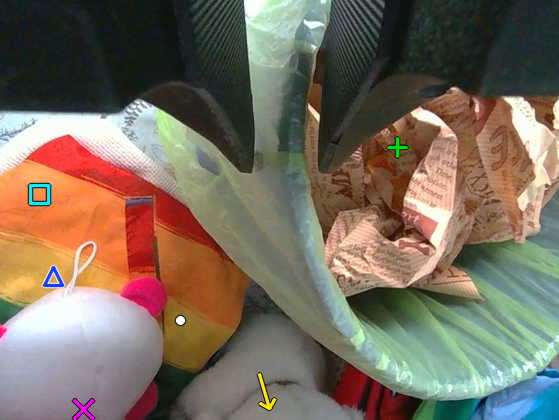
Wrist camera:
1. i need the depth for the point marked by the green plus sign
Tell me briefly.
Close to 20 centimetres.
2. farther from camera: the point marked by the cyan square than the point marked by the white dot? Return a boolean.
false
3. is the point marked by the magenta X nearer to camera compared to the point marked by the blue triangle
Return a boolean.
true
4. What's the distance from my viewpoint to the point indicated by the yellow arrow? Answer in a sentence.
The camera is 29 centimetres from the point indicated by the yellow arrow.
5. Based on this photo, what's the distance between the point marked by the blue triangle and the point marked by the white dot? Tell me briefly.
11 centimetres
